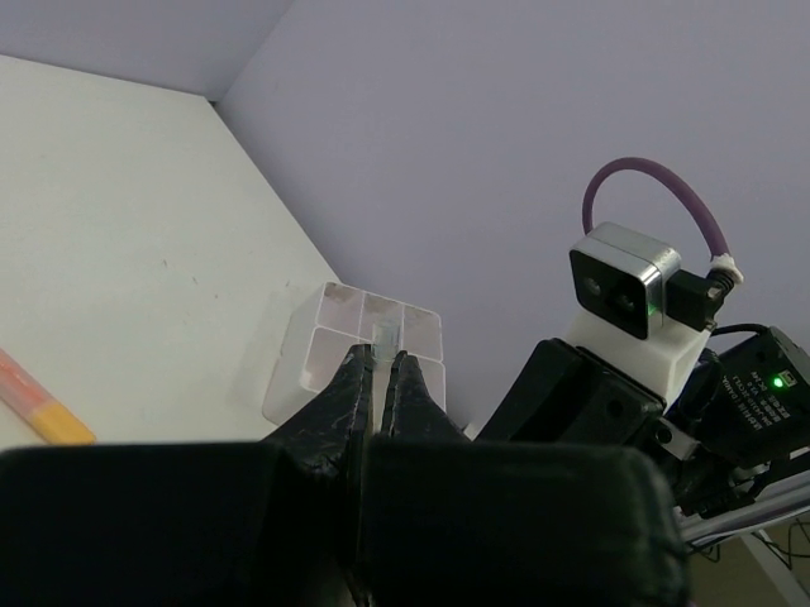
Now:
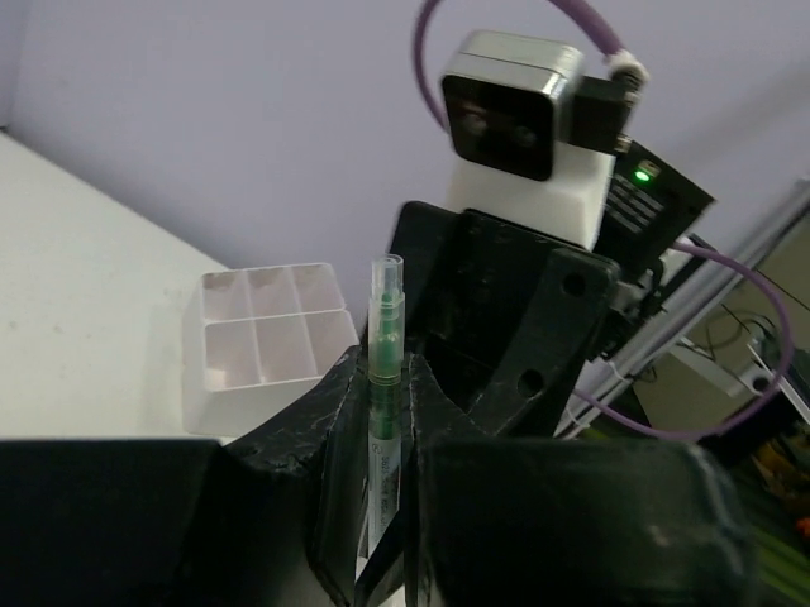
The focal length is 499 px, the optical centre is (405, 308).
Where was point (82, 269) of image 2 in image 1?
[230, 239]
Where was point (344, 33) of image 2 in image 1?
[532, 122]
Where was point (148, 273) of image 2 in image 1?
[279, 263]
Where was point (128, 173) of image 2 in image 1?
[293, 173]
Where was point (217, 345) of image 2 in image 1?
[318, 349]
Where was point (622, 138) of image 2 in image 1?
moved
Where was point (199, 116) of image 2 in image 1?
[374, 147]
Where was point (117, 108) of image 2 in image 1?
[309, 117]
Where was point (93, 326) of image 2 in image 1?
[221, 290]
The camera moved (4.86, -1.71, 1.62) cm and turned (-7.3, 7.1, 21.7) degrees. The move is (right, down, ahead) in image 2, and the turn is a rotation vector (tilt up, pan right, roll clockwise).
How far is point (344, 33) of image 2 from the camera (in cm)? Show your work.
Same point in image 1: (532, 122)
Lens distortion: small
With the camera's turn undone = (532, 122) rotated by (7.3, -7.1, -21.7) degrees = (382, 26)
Disparity in x = 382 - 344 = 38 px
Pixels from centre = 382 - 405 = -23 px
Depth = (focal length * move right - pixels from centre * move ahead) / disparity = (499 * 4.86 - (-23) * 1.62) / 38 = (2425.14 - (-37.26)) / 38 = 2462.4 / 38 = 64.8 cm
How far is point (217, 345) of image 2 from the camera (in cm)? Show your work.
Same point in image 1: (318, 349)
Lens distortion: small
With the camera's turn undone = (318, 349) rotated by (7.3, -7.1, -21.7) degrees = (265, 329)
Disparity in x = 265 - 217 = 48 px
Pixels from centre = 265 - 405 = -140 px
Depth = (focal length * move right - pixels from centre * move ahead) / disparity = (499 * 4.86 - (-140) * 1.62) / 48 = (2425.14 - (-226.8)) / 48 = 2651.94 / 48 = 55.2 cm
